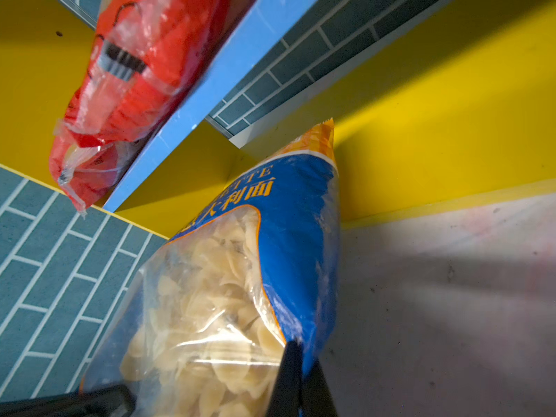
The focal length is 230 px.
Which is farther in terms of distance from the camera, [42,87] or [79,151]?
[42,87]

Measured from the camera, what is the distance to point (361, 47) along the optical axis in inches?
13.65

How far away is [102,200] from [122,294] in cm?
28.1

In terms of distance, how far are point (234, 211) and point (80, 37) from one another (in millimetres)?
382

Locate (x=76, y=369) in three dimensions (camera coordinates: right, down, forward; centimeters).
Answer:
(-36.6, 27.6, 45.0)

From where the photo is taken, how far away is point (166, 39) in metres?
0.093

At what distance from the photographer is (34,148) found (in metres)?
0.287

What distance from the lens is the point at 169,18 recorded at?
0.087 m

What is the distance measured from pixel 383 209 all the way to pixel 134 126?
0.544ft

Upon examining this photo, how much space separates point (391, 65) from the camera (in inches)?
9.27

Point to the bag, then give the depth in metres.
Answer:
(227, 289), 0.103 metres

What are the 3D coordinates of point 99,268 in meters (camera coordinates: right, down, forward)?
(-0.346, 0.111, 0.487)

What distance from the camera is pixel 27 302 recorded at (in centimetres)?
42.4

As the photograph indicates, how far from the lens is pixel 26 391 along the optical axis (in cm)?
41.1

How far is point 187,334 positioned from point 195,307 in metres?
0.012

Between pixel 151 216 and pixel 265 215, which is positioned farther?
pixel 151 216

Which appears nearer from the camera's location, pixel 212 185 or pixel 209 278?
pixel 209 278

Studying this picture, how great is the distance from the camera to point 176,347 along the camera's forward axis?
0.111 m
